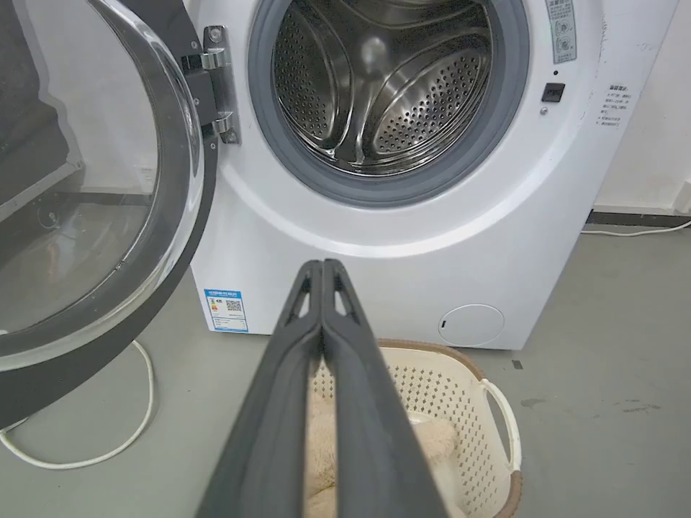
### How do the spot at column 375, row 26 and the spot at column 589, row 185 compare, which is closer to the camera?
spot at column 589, row 185

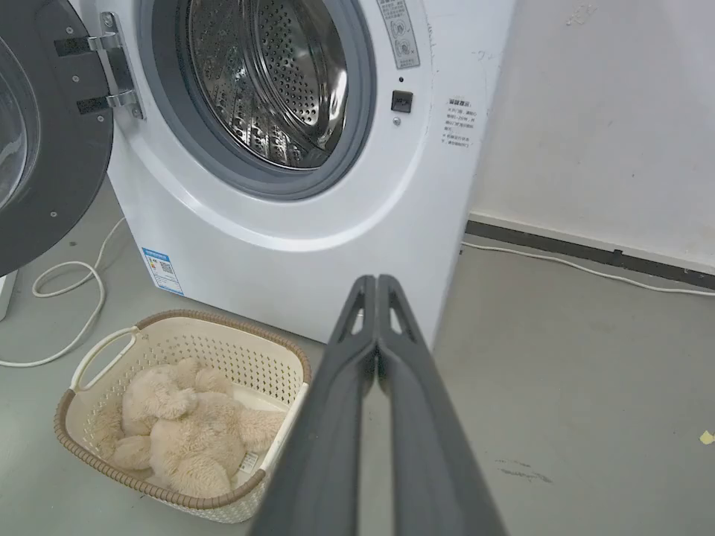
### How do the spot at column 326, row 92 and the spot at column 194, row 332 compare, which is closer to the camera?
spot at column 194, row 332

